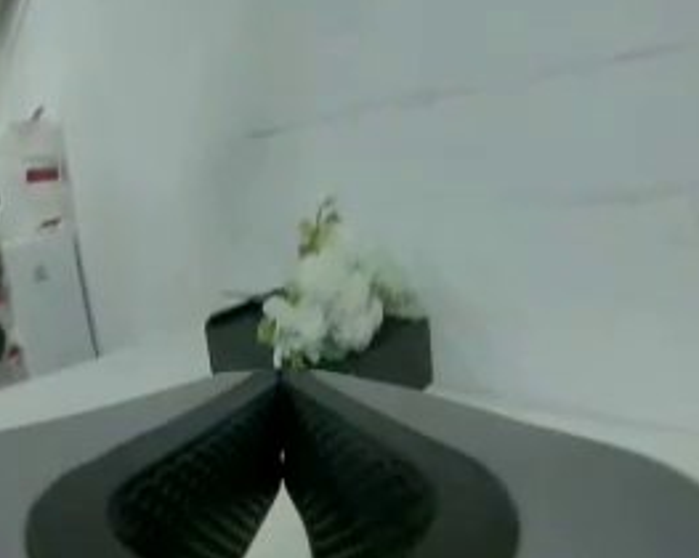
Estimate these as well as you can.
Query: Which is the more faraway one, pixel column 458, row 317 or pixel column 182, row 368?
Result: Pixel column 182, row 368
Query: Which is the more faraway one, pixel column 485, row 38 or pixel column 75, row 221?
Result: Pixel column 75, row 221
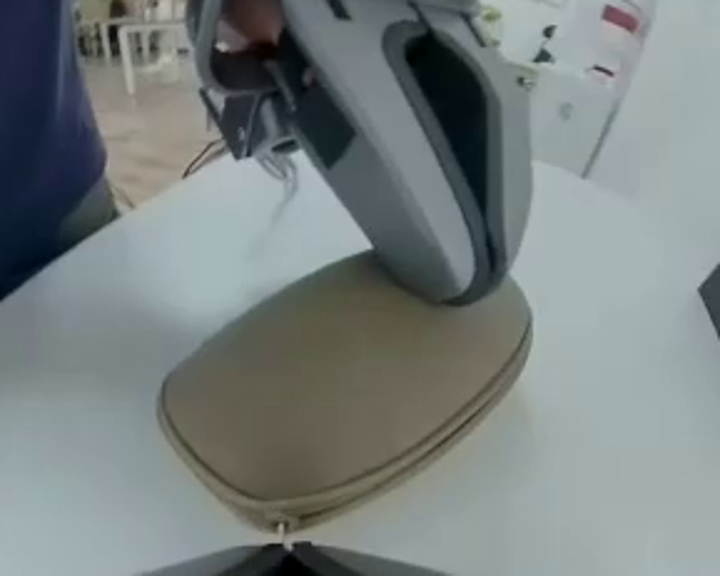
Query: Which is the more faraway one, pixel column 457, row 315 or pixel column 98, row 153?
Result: Pixel column 98, row 153
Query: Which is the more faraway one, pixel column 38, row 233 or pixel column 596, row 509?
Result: Pixel column 38, row 233
